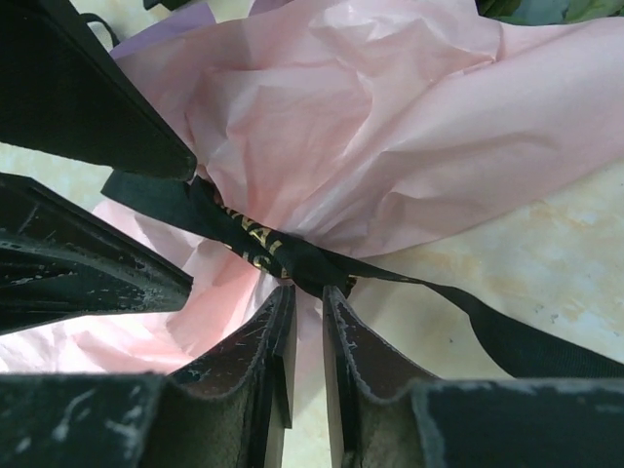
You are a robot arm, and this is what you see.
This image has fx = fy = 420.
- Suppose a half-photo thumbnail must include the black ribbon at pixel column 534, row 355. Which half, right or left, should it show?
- Right
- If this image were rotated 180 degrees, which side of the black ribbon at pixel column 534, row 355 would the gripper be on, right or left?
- Right
